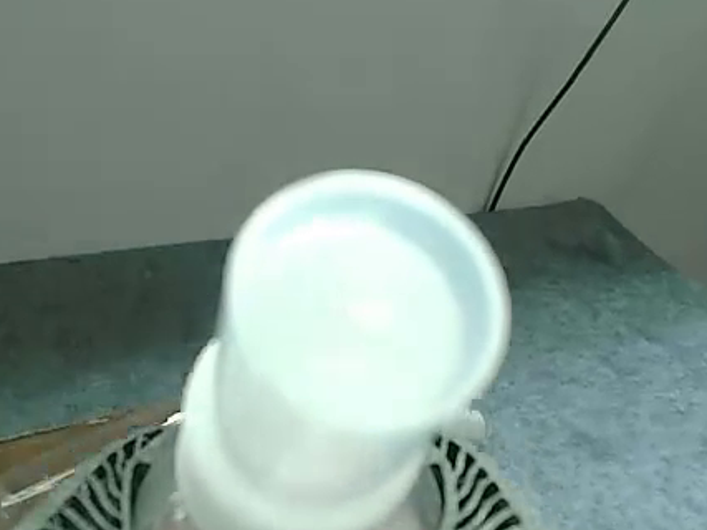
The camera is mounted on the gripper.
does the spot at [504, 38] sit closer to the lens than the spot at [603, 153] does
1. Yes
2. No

1. Yes

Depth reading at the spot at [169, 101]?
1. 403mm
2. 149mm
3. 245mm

1. 403mm

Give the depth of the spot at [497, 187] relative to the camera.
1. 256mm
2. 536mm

2. 536mm

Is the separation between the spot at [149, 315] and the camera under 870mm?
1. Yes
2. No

1. Yes

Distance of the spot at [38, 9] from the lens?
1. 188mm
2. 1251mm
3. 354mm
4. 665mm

3. 354mm

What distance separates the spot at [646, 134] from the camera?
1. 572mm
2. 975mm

1. 572mm

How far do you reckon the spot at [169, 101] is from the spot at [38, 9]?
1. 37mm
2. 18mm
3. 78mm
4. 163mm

3. 78mm

